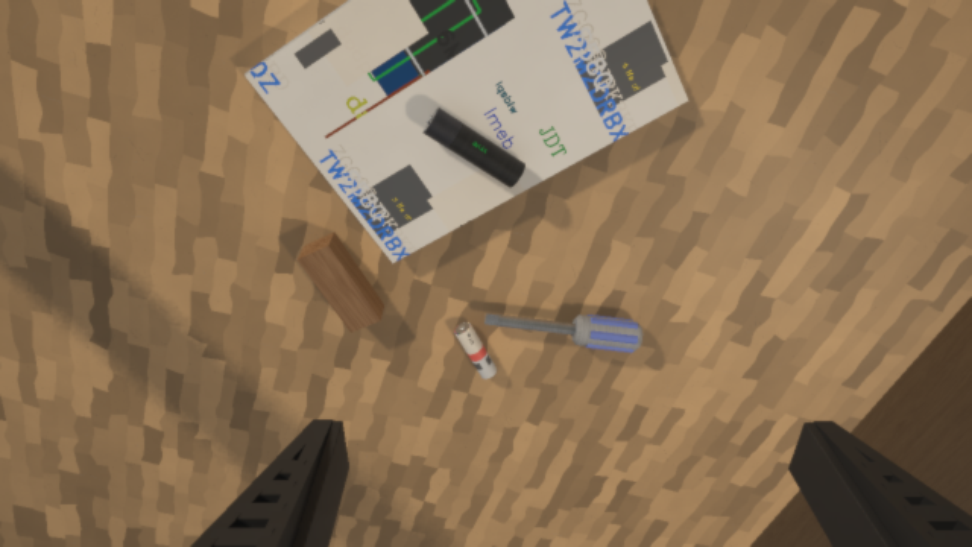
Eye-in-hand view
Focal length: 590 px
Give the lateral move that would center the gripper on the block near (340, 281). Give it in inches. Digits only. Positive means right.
-4.8

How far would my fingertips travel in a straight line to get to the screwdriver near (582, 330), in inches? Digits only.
12.8

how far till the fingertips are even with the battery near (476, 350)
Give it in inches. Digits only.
11.3

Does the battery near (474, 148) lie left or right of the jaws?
left

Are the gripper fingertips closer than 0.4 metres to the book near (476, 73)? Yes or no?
Yes

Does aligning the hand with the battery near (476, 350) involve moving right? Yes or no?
No

